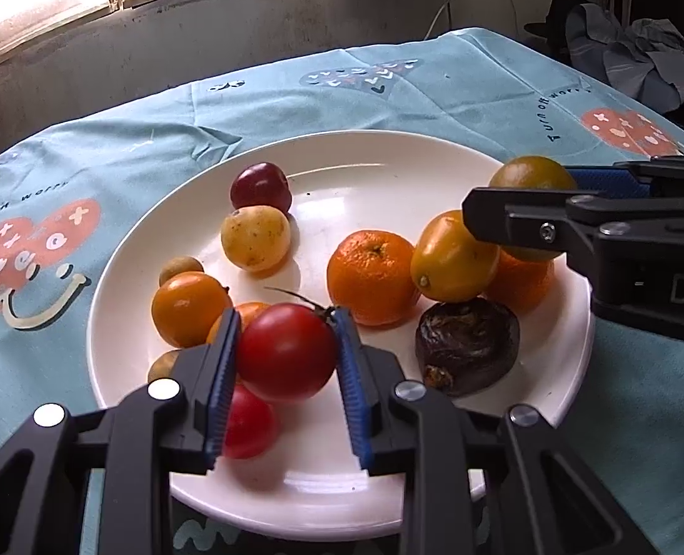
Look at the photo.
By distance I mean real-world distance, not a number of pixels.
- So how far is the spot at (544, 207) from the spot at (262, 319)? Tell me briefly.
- Looks like 8.8 centimetres.
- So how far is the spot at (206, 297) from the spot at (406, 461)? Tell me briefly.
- Looks like 12.4 centimetres.
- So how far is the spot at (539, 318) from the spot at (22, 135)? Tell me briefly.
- Looks like 120.2 centimetres.
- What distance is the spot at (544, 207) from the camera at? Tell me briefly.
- Depth: 10.2 centimetres.
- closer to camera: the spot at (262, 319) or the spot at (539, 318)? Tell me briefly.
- The spot at (262, 319) is nearer the lens.
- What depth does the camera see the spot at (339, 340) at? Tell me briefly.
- The spot at (339, 340) sits about 11.1 centimetres away.
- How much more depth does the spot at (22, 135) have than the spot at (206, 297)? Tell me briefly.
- 57.5 centimetres farther.
